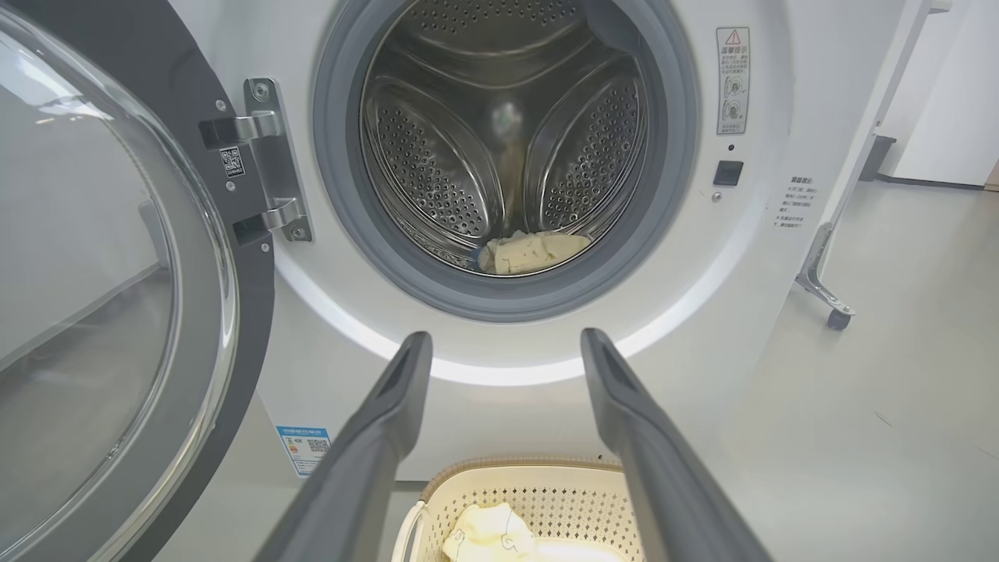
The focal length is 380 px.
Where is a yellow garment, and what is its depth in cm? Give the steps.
Location: (490, 537)
Edge pixels: (451, 532), (531, 532)
Size in pixels = 531 - 451 = 80 px
True size: about 10.1 cm
Depth = focal length * true size / size in pixels = 380 * 10.1 / 80 = 48.0 cm
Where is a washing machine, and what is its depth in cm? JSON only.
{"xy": [275, 157], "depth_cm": 35.1}
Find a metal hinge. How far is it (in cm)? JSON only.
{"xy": [258, 129], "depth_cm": 32.3}
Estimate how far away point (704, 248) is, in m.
0.40
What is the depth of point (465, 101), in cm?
62.8
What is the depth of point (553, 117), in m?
0.64
